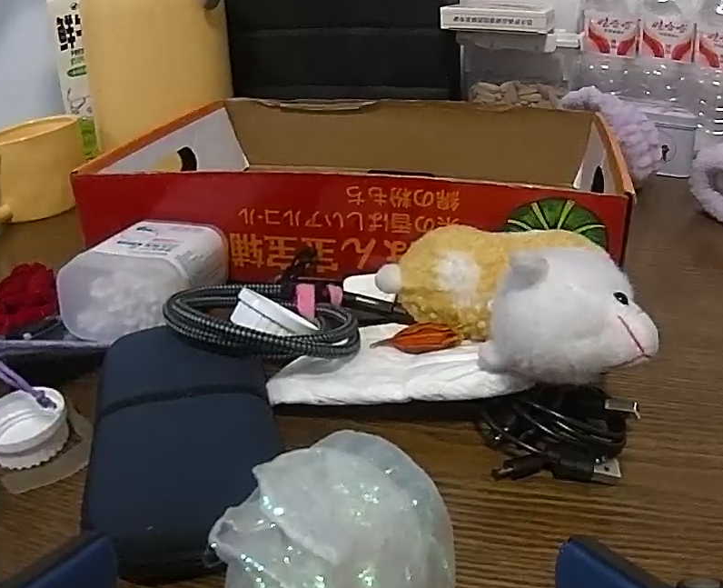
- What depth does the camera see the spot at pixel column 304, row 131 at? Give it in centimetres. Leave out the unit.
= 58.7
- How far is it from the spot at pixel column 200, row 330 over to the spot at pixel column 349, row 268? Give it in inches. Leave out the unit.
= 4.7
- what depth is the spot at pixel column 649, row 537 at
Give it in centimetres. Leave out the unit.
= 21.3
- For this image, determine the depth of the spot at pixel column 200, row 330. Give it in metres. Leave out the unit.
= 0.283
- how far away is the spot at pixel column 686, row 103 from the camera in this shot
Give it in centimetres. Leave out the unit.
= 65.6
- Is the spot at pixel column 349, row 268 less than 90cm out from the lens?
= yes
